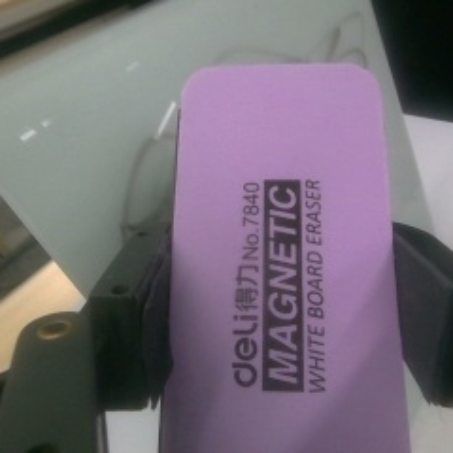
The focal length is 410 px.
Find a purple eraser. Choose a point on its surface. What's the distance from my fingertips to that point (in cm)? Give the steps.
Where the fingertips would meet: at (272, 253), depth ≈ 11.4 cm
Purple eraser: at (285, 384), depth ≈ 8.4 cm
Ahead = object depth − fingertip depth = 8.4 − 11.4 = -3.0 cm
Right of the fingertips ≈ 0.0 cm
Down from the fingertips ≈ 2.5 cm
Straight-line distance = √(ahead² + right² + down²) = √((-3.0)² + 0.0² + 2.5²) = 3.9 cm
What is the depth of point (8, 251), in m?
1.51
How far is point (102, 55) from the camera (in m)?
0.14
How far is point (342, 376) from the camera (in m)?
0.08
